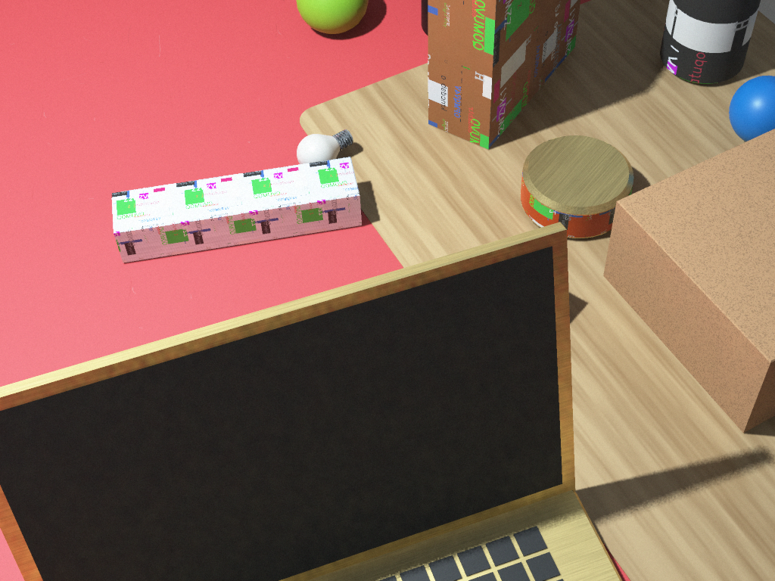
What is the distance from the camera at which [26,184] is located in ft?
3.152

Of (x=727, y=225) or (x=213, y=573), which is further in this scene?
(x=727, y=225)

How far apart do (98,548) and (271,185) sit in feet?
1.122

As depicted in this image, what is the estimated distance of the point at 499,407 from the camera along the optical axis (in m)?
0.693

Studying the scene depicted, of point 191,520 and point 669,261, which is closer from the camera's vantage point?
point 191,520

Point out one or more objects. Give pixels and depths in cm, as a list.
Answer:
- can (575,184): 89.3 cm
- box (235,209): 88.6 cm

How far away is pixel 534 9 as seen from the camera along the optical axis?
36.38 inches

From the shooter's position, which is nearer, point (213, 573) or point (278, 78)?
point (213, 573)

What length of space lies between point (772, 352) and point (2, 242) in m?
0.579

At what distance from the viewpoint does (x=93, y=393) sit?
0.595 m

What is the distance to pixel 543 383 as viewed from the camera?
0.694m

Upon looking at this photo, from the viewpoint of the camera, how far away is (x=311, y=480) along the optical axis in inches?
26.63

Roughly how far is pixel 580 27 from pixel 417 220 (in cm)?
27.6

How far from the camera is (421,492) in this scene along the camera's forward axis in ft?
2.333

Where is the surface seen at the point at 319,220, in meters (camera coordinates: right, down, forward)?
(-0.053, -0.054, 0.906)

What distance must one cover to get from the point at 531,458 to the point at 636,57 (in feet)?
1.499

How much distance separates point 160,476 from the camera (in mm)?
638

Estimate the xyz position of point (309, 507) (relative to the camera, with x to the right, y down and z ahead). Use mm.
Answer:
(-45, 127, 688)
